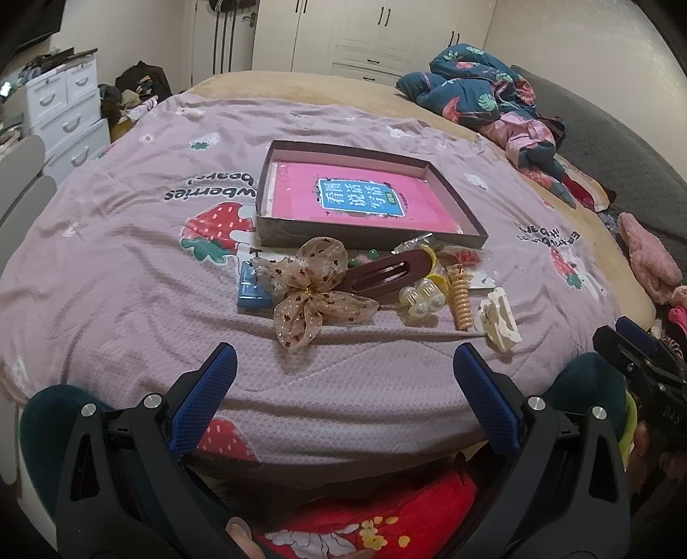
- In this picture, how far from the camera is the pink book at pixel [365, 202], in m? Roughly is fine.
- The camera is separated from the pink book at pixel [365, 202] by 0.38 m.
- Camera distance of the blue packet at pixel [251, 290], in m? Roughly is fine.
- The range from the camera to the blue packet at pixel [251, 290] is 0.22 m.
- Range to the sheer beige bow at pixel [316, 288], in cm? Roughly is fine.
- The estimated depth of the sheer beige bow at pixel [316, 288] from the camera is 23 cm.
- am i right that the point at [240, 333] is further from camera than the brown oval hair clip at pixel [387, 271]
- no
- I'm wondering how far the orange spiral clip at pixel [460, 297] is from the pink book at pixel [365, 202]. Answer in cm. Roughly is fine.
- The 3D distance between the pink book at pixel [365, 202] and the orange spiral clip at pixel [460, 297] comes to 19 cm.
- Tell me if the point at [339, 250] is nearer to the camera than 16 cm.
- no
